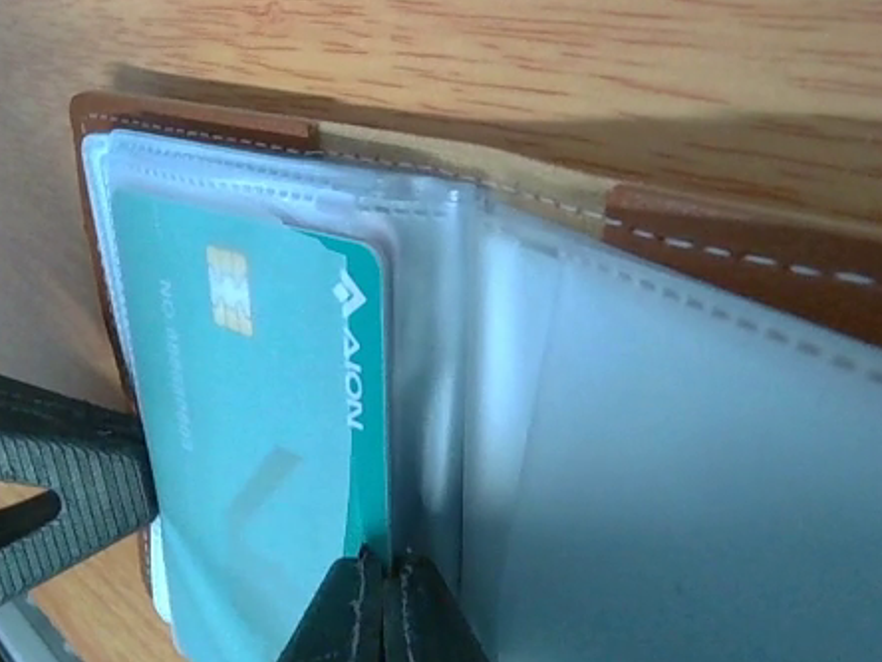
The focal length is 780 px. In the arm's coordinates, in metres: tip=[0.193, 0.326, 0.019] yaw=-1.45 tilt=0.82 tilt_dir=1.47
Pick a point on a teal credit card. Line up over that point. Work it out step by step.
Teal credit card: at (257, 317)
Spot straight below the gripper: (429, 571)
Offset right in the image ≈ -0.019 m
Offset up in the image ≈ 0.032 m
Image right, in the arm's axes = (cos(yaw), sin(yaw)) = (cos(-1.45), sin(-1.45)) = (0.121, -0.993)
Image up, in the arm's axes = (-sin(yaw), cos(yaw)) = (0.993, 0.121)
Move = offset right · image right + offset up · image up = -0.019 · (0.121, -0.993) + 0.032 · (0.993, 0.121) = (0.029, 0.023) m
New position = tip + move = (0.193, 0.326) + (0.029, 0.023) = (0.222, 0.349) m
Distance to move = √(0.029² + 0.023²) = 0.037 m
Already lined up (within 0.02 m)? 0.037 ≥ 0.02, so no
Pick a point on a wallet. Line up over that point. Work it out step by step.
Wallet: at (694, 448)
Spot straight below the gripper: (429, 571)
Offset right in the image ≈ 0.033 m
Offset up in the image ≈ 0.029 m
Image right, in the arm's axes = (cos(yaw), sin(yaw)) = (cos(-1.45), sin(-1.45)) = (0.121, -0.993)
Image up, in the arm's axes = (-sin(yaw), cos(yaw)) = (0.993, 0.121)
Move = offset right · image right + offset up · image up = 0.033 · (0.121, -0.993) + 0.029 · (0.993, 0.121) = (0.033, -0.029) m
New position = tip + move = (0.193, 0.326) + (0.033, -0.029) = (0.226, 0.297) m
Distance to move = √(0.033² + (-0.029)²) = 0.044 m
Already lined up (within 0.02 m)? 0.044 ≥ 0.02, so no
